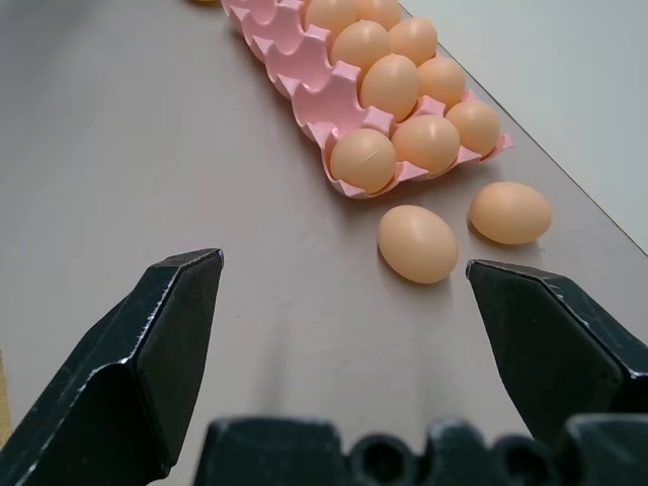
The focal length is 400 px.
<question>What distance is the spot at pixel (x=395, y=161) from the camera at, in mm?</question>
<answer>I'd estimate 233 mm.</answer>
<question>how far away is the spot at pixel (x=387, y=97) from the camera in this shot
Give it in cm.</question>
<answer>Somewhere near 26.1 cm.</answer>
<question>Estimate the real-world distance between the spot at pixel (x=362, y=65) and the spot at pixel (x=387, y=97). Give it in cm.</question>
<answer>Best guess: 3.6 cm.</answer>
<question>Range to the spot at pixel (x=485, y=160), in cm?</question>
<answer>About 27.2 cm from the camera.</answer>
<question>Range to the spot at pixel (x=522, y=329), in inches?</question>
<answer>3.1 in from the camera.</answer>
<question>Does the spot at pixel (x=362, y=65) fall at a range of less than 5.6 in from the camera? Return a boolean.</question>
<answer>False</answer>
